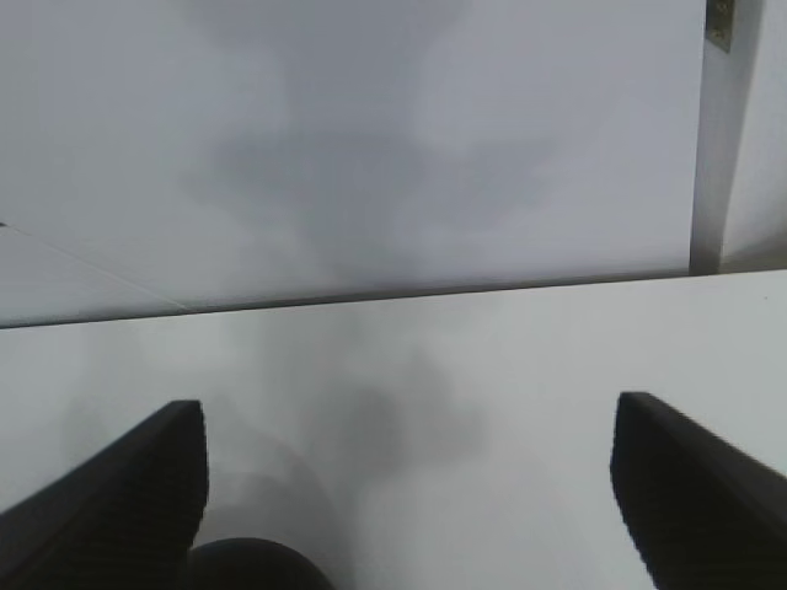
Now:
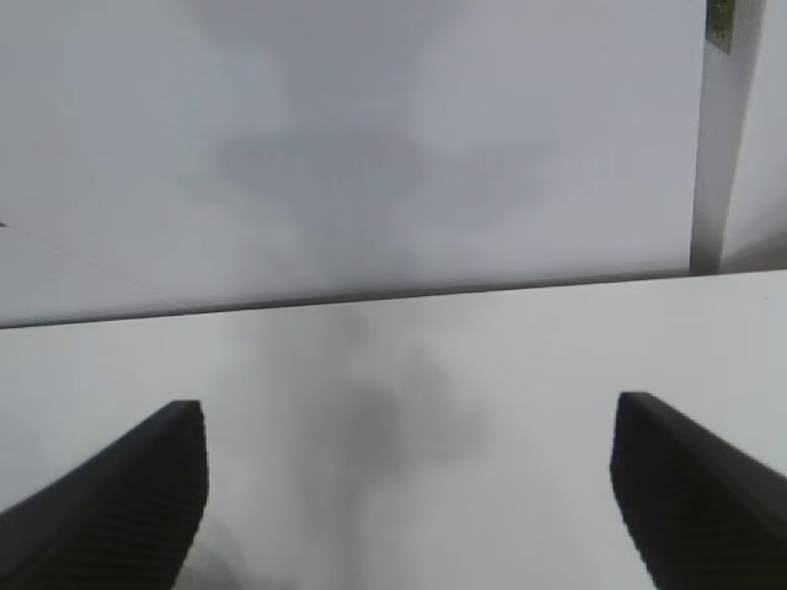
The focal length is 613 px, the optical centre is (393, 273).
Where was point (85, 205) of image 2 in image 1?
[84, 205]
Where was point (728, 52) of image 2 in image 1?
[727, 51]
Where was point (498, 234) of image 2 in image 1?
[498, 233]
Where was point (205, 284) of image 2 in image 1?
[205, 284]
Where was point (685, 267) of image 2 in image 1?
[685, 267]
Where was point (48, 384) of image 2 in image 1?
[47, 383]
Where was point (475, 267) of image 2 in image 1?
[474, 267]
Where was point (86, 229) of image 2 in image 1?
[85, 228]
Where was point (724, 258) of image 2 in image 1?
[724, 258]
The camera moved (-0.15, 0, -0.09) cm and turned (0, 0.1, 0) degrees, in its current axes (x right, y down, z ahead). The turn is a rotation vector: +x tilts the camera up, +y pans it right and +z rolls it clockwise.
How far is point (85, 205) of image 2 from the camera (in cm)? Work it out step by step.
Match in image 1: (84, 205)
Lens distortion: small
Corrected for the turn = (84, 205) rotated by (0, -0.1, 0) degrees = (83, 205)
Parallax in x = 83 - 85 = -2 px, too small to triangulate
Estimated depth: about 46.4 cm
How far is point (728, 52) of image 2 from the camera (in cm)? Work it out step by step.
Match in image 1: (727, 51)
Lens distortion: small
Corrected for the turn = (727, 51) rotated by (0, -0.1, 0) degrees = (726, 51)
Parallax in x = 726 - 728 = -2 px, too small to triangulate
Estimated depth: about 36.2 cm
